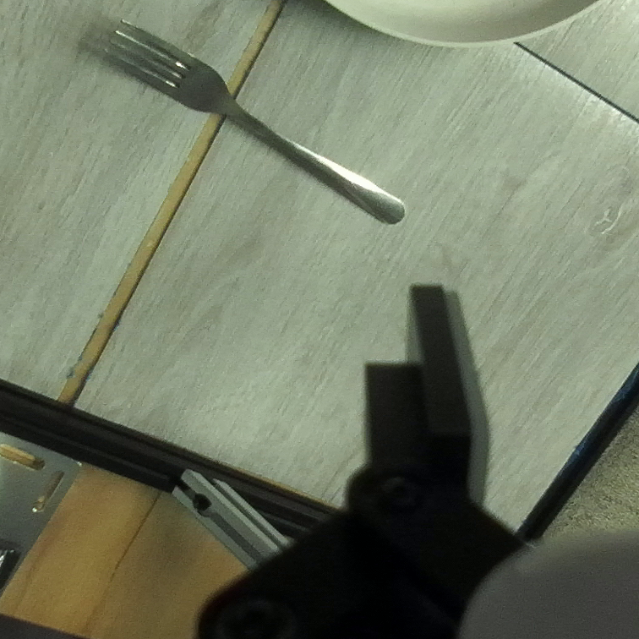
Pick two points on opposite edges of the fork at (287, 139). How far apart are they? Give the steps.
Physical size ≈ 17.8 cm
Edges: (110, 35), (405, 208)
Size in the image = √((405 - 110)² + (208 - 35)²) = 342 px
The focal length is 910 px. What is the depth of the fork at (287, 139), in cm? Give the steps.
Distance = focal length · physical size / size in the image = 910 · 17.8 / 342 = 47.4 cm
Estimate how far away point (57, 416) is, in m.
0.515
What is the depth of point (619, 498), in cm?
160.8
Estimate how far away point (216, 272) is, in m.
0.506
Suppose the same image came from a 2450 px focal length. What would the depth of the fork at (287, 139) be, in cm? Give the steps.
Distance = focal length · physical size / size in the image = 2450 · 17.8 / 342 = 127.5 cm
